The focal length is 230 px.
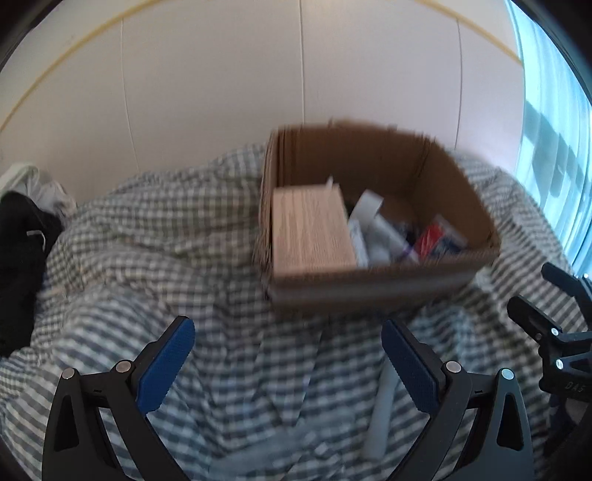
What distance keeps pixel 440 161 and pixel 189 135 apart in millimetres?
478

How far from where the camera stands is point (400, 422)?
0.169m

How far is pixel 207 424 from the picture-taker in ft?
0.577

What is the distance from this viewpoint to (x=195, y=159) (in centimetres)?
44.0

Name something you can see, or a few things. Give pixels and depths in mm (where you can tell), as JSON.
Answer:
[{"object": "cream panelled wall", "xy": [296, 73], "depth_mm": 339}, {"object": "brown cardboard box", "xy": [369, 292], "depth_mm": 207}, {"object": "checked cloth", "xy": [167, 228], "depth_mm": 355}, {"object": "bright window", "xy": [555, 147]}, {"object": "wood-grain block", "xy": [310, 232], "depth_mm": 209}, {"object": "pale grey stick", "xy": [383, 410], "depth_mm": 183}]

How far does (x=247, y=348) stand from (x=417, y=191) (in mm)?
380

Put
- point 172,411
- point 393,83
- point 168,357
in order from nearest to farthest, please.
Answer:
point 168,357
point 172,411
point 393,83

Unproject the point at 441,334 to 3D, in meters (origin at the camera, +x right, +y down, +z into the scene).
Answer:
(0.199, 0.106, 0.234)

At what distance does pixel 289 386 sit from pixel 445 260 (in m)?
0.202

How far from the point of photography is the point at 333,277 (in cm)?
17.6

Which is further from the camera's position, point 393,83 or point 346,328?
point 393,83

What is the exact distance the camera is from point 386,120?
399 mm

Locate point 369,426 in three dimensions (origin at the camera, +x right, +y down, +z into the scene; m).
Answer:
(0.084, 0.178, 0.174)

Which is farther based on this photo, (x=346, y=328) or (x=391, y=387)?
(x=346, y=328)

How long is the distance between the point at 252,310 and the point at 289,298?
11.6 centimetres

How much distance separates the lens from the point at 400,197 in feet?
1.314

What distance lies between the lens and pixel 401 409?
0.181 meters

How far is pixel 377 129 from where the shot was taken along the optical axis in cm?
28.8
